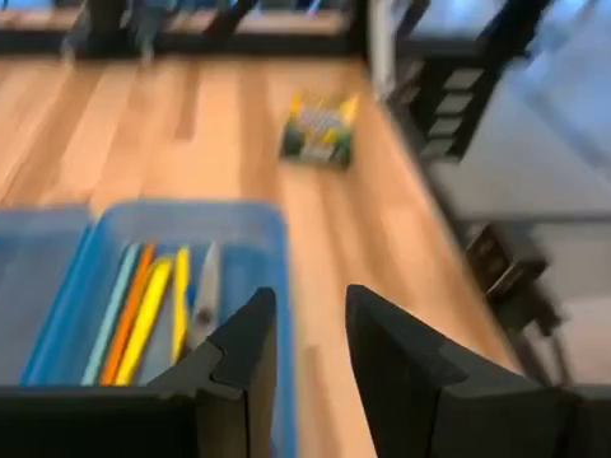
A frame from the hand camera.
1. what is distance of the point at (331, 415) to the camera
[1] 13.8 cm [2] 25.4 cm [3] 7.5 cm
2
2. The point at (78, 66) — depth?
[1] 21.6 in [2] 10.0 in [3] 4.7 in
1
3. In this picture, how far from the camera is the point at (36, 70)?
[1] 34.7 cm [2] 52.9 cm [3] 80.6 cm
2
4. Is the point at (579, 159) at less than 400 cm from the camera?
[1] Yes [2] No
1
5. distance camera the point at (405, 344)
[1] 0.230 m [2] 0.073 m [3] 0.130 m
2
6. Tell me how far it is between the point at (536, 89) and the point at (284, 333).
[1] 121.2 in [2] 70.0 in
1
